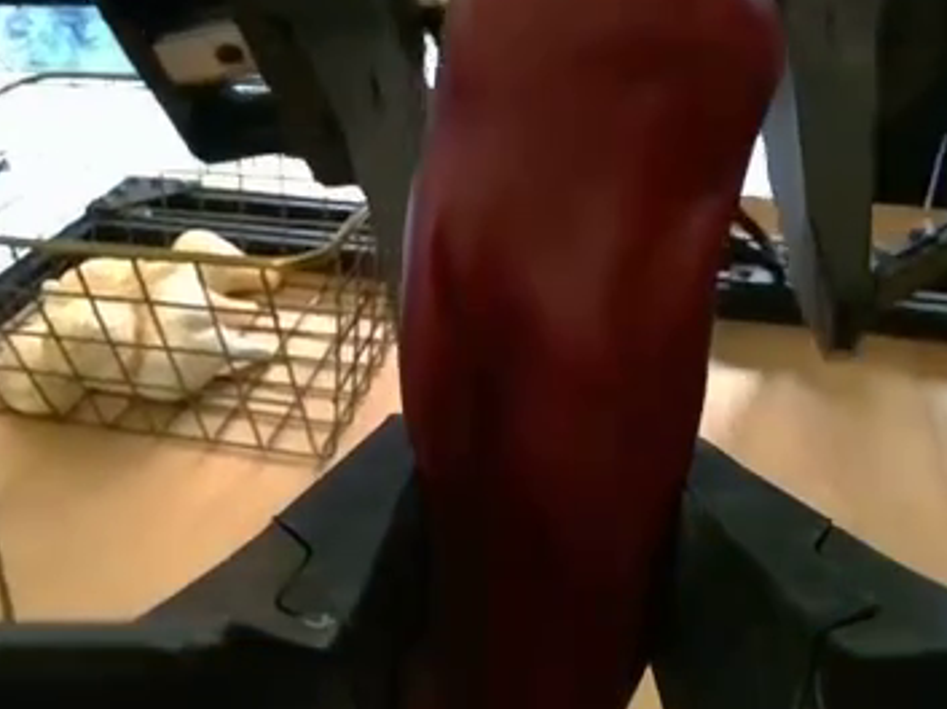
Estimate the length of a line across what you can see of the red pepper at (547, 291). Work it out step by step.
Real size ≈ 3.0 cm
Edge pixels: (406, 265), (712, 323)
Apparent size = sqrt((712 - 406)^2 + (323 - 265)^2) = 311 px
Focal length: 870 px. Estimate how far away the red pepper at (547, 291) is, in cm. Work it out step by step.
Distance from the camera = focal length * real size / apparent size = 870 * 3.0 / 311 = 8.4 cm
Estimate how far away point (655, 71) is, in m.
0.07
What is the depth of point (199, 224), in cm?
62.4
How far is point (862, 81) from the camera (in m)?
0.13
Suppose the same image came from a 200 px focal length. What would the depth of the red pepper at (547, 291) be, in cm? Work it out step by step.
Distance from the camera = focal length * real size / apparent size = 200 * 3.0 / 311 = 1.9 cm
